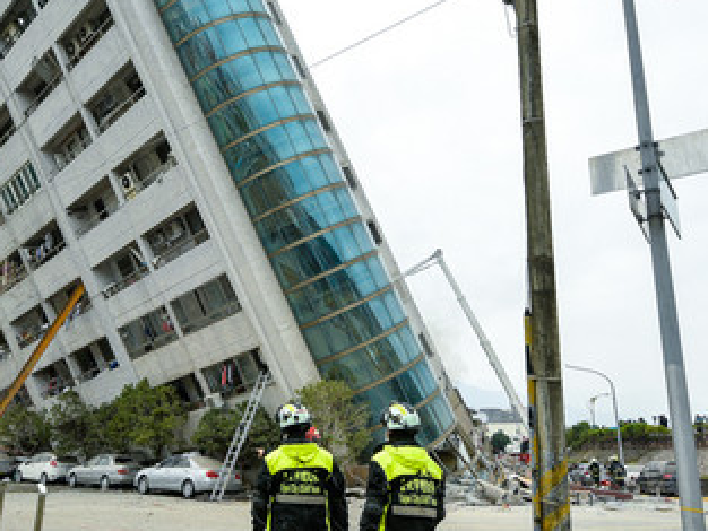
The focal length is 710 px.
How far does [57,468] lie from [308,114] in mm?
18874

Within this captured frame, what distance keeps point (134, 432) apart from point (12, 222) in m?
15.6

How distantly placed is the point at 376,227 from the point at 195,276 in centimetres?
984

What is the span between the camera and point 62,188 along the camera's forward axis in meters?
34.2

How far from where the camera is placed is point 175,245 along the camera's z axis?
1247 inches

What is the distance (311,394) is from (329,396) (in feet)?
2.15

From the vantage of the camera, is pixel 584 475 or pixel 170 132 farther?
pixel 584 475

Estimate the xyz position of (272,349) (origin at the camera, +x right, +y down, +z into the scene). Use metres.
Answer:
(-3.29, 3.32, 28.20)

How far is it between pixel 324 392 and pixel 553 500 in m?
19.9

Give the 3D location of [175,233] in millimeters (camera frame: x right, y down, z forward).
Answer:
(-8172, -1443, 31923)

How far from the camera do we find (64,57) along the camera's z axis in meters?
33.4

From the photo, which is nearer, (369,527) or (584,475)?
(369,527)

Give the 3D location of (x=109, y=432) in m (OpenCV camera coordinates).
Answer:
(-10.53, 7.18, 30.02)

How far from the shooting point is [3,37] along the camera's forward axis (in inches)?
1480

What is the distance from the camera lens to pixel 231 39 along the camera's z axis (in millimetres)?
30012

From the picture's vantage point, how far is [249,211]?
97.7ft

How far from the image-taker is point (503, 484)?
31.2m

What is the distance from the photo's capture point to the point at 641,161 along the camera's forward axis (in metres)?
6.78

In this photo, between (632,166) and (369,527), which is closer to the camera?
(369,527)

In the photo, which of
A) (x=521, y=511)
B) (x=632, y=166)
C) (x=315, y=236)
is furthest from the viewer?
(x=315, y=236)

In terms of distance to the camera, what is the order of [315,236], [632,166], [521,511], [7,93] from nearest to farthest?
[632,166] → [521,511] → [315,236] → [7,93]

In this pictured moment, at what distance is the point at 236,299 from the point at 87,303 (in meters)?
9.61

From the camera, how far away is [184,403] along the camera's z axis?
31032 millimetres
